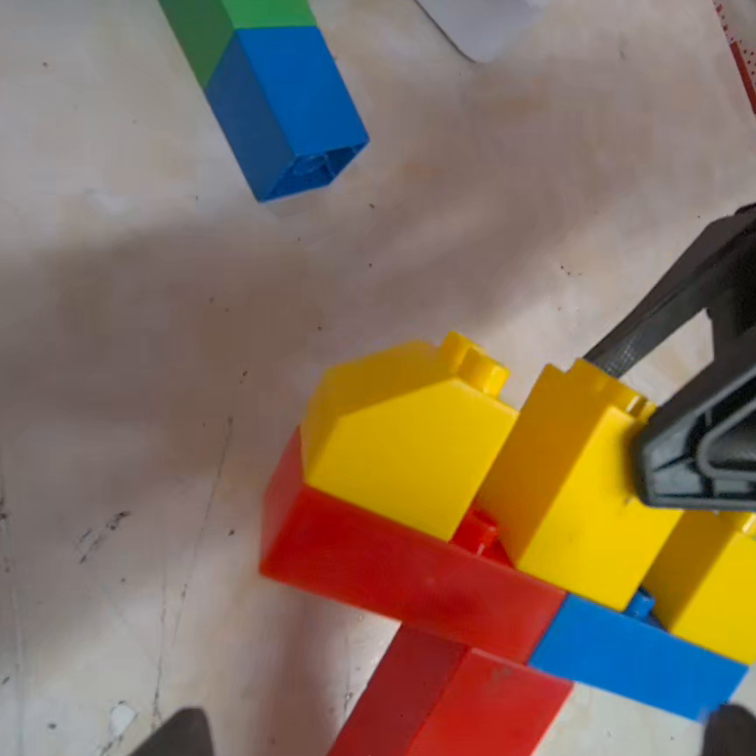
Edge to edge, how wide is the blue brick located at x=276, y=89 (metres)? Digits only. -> 0.042
